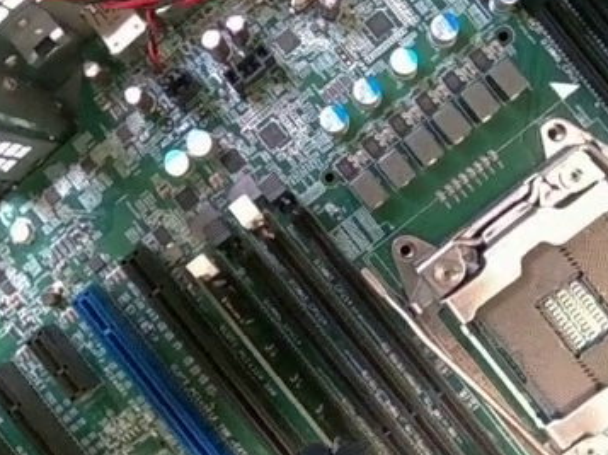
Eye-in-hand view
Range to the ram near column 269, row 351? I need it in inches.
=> 8.2 in.
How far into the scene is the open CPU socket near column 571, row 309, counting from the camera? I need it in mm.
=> 203 mm.
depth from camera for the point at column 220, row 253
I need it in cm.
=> 20.4 cm.
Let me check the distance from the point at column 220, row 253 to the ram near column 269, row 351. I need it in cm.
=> 3.5 cm.
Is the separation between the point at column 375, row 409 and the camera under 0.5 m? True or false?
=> True.
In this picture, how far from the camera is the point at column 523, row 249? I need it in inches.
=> 7.7 in.
